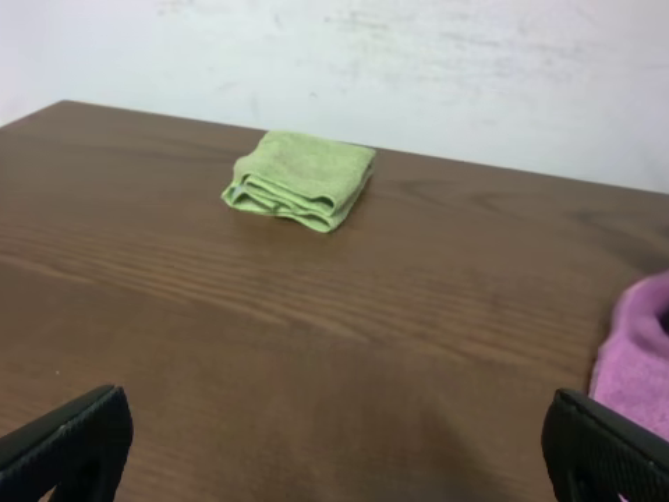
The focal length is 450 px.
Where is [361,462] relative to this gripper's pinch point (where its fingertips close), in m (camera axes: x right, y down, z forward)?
(0.016, 0.085, 0.159)

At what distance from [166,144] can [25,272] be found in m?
0.266

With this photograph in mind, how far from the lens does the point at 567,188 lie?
0.559 m

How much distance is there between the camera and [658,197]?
560 millimetres

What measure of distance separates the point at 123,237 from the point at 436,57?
1.415 feet

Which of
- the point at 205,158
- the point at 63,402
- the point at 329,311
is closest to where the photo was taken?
the point at 63,402

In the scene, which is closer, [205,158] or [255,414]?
[255,414]

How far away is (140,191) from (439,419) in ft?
1.230

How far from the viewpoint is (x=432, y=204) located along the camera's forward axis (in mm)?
501

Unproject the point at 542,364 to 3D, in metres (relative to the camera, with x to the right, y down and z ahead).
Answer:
(0.149, 0.081, 0.322)

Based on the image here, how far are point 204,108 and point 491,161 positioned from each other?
423 millimetres

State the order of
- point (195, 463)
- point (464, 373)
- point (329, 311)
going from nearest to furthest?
point (195, 463)
point (464, 373)
point (329, 311)

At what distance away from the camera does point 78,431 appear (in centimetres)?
7.7

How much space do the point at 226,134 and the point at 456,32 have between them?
323mm

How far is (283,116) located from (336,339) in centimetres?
42.7

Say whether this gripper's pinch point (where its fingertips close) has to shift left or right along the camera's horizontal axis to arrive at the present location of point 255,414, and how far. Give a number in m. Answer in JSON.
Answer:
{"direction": "left", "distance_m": 0.047}

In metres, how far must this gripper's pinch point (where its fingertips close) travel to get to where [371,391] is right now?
0.208

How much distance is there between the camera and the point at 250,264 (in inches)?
15.41

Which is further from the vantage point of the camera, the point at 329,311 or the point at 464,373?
the point at 329,311

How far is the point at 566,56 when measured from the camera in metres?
0.541

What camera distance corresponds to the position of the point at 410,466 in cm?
25.3

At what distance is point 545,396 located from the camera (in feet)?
0.983

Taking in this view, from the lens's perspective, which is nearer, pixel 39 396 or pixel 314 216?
pixel 39 396

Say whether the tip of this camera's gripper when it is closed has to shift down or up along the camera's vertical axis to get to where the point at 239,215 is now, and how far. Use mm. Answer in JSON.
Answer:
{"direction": "up", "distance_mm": 69}

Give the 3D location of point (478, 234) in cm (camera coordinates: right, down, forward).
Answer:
(14.5, -1.6, 45.6)

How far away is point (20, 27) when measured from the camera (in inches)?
26.41

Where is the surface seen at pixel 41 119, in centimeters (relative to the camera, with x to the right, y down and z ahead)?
(-40.6, -18.3, 62.1)
